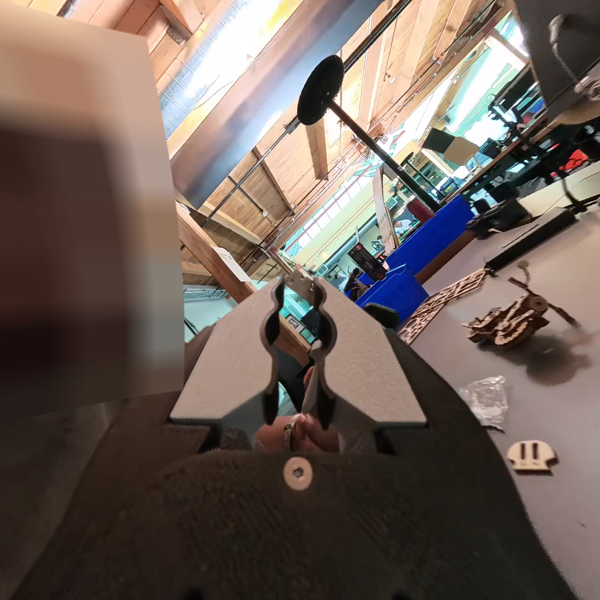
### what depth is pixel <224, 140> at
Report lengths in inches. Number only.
96.1

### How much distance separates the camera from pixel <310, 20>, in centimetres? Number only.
218.3

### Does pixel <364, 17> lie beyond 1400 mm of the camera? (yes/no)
yes

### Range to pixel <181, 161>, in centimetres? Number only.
241.9

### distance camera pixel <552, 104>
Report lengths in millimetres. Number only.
287

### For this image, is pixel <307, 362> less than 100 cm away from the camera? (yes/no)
no

